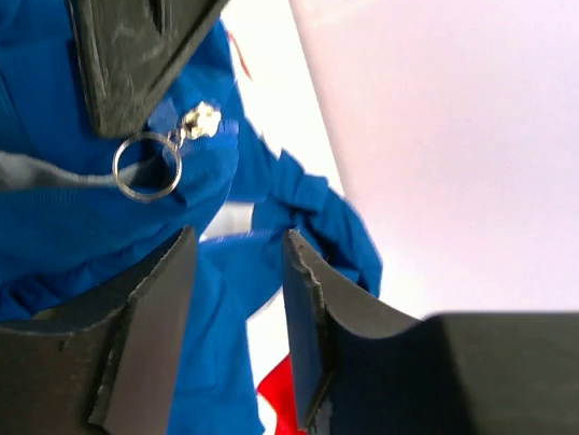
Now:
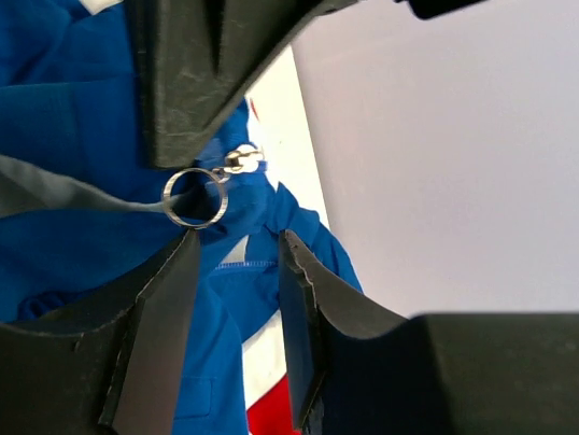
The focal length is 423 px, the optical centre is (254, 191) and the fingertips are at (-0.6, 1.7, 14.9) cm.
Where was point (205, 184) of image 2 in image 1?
[162, 151]
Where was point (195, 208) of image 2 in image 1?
[156, 178]
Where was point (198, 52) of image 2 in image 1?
[134, 4]
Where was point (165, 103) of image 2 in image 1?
[102, 65]
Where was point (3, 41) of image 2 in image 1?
out of view
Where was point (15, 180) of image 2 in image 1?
out of view
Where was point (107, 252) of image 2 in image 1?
[73, 231]
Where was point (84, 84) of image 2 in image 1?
[8, 50]
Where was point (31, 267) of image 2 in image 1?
[2, 251]
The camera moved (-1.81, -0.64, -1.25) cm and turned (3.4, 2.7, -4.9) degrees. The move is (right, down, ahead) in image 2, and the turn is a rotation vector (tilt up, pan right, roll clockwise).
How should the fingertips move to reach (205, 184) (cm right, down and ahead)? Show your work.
In image 1: (162, 151)
Lens distortion: small
Without the rotation = (162, 151) rotated by (-3.4, -2.7, 4.9) degrees = (144, 167)
Parallax in x = 144 - 205 = -61 px
Pixels from centre = 144 - 254 = -110 px
Depth = (focal length * move right - pixels from centre * move ahead) / parallax = (423 * (-1.81) - (-110) * (-1.25)) / (-61) = (-765.63 - 137.5) / (-61) = -903.13 / (-61) = 14.8 cm
Right of the camera = (x - centre x) * depth / focal length = (205 - 254) * 14.8 / 423 = -1.7 cm
Down from the camera = (y - centre y) * depth / focal length = (184 - 191) * 14.8 / 423 = -0.2 cm
From the fingertips = (right, down, depth) - fingertips = (-1.7, -0.2, 14.8) - (-0.6, 1.7, 14.9) = (-1.1, -1.9, -0.1) cm
Between the fingers? maybe
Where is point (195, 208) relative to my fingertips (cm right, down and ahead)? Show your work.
In image 1: (156, 178)
Lens distortion: small
Without the rotation = (156, 178) rotated by (-3.4, -2.7, 4.9) degrees = (135, 194)
Parallax in x = 135 - 195 = -60 px
Pixels from centre = 135 - 254 = -119 px
Depth = (focal length * move right - pixels from centre * move ahead) / parallax = (423 * (-1.81) - (-119) * (-1.25)) / (-60) = (-765.63 - 148.75) / (-60) = -914.38 / (-60) = 15.2 cm
Right of the camera = (x - centre x) * depth / focal length = (195 - 254) * 15.2 / 423 = -2.1 cm
Down from the camera = (y - centre y) * depth / focal length = (208 - 191) * 15.2 / 423 = 0.6 cm
From the fingertips = (right, down, depth) - fingertips = (-2.1, 0.6, 15.2) - (-0.6, 1.7, 14.9) = (-1.5, -1.1, 0.3) cm
Between the fingers? maybe
